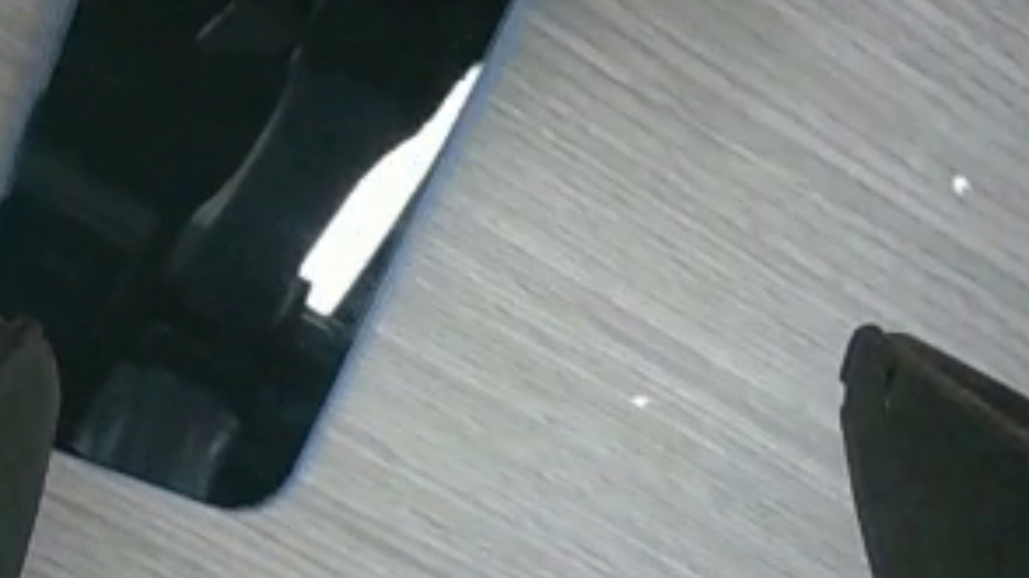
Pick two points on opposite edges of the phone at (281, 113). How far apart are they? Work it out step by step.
Physical size ~ 7.0 cm
Opposite edges: (64, 18), (436, 181)
Apparent size = sqrt((436 - 64)**2 + (181 - 18)**2) = 406 px
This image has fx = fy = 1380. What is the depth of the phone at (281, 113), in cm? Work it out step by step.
Distance from the camera = focal length * physical size / apparent size = 1380 * 7.0 / 406 = 23.8 cm
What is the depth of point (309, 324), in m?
0.252
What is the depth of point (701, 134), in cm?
24.8
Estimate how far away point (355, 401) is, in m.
0.266
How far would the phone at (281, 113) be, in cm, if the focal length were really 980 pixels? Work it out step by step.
Distance from the camera = focal length * physical size / apparent size = 980 * 7.0 / 406 = 16.9 cm
